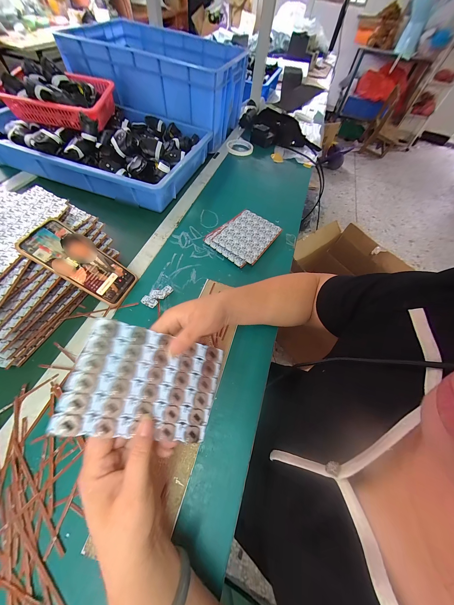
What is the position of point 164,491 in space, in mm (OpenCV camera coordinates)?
(-78, 238, 249)

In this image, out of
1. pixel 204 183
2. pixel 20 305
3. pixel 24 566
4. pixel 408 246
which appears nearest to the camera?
pixel 24 566

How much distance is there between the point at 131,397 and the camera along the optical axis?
0.206 meters

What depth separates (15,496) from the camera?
239mm

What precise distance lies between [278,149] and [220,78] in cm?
28.0

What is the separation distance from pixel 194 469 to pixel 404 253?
228.0 centimetres

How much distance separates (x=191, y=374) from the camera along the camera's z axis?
23.8 cm

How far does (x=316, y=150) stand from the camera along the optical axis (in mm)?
749

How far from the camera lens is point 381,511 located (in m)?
0.153

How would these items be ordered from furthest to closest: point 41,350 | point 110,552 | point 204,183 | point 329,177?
point 329,177 > point 204,183 > point 41,350 > point 110,552

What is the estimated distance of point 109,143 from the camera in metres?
0.508

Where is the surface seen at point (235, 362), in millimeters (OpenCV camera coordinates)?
(16, 104, 345)

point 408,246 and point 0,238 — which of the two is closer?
point 0,238

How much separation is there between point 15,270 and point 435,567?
0.532 meters

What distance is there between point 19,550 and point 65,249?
1.270 ft

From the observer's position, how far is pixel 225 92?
2.115 feet

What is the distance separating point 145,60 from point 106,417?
0.893 m

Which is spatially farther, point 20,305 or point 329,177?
point 329,177

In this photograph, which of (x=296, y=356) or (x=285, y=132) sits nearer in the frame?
(x=285, y=132)

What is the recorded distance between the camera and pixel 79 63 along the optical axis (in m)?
0.622

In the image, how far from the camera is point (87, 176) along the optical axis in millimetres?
498

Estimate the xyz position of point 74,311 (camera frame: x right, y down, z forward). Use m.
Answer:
(-0.287, 0.017, 0.373)
